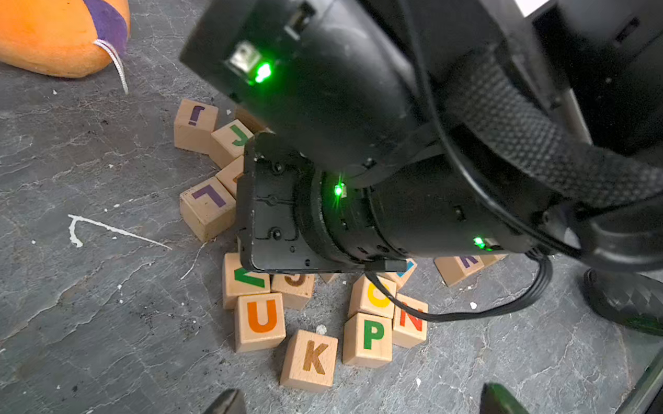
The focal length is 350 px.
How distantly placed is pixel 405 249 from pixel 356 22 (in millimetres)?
87

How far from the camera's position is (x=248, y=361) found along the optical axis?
0.253 m

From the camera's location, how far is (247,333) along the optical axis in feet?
0.768

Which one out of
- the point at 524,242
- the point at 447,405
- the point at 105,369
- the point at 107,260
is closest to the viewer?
the point at 524,242

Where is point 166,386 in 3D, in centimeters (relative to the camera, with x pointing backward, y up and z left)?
(-23.2, -10.7, 10.4)

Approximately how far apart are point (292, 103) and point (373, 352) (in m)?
0.209

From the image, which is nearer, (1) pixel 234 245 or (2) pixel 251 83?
(2) pixel 251 83

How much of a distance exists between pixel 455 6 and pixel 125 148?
0.298 m

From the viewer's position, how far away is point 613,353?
14.50 inches

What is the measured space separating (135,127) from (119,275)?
124 mm

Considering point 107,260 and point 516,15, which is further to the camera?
point 107,260

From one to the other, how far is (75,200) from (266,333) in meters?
0.166

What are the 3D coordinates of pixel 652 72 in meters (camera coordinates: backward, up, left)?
(-0.073, 0.028, -0.073)

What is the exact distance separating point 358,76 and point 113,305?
0.238m

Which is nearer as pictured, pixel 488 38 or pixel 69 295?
pixel 488 38

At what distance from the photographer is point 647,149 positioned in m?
0.075

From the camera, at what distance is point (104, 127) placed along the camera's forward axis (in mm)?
306

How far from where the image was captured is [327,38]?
0.257ft

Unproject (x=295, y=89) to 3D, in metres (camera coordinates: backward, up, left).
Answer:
(-0.086, 0.027, 0.008)

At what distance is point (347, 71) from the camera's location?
83 mm

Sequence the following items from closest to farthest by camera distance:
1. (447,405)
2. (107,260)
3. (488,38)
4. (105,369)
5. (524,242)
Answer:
(488,38) < (524,242) < (105,369) < (107,260) < (447,405)

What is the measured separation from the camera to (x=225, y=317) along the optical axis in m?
0.262

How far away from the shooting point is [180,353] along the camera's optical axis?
24.3 cm
